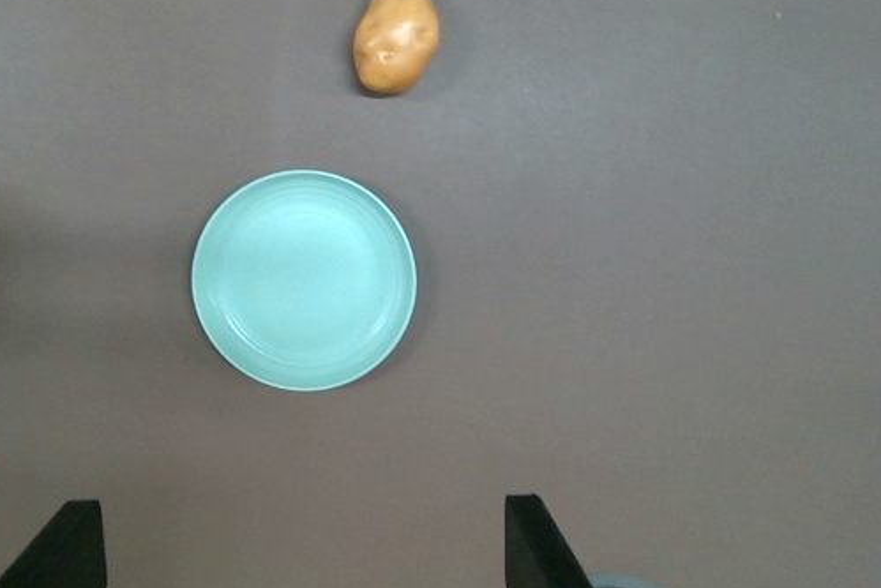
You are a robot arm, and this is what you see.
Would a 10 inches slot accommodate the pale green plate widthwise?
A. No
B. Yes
B
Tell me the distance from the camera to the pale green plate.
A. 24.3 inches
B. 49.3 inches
A
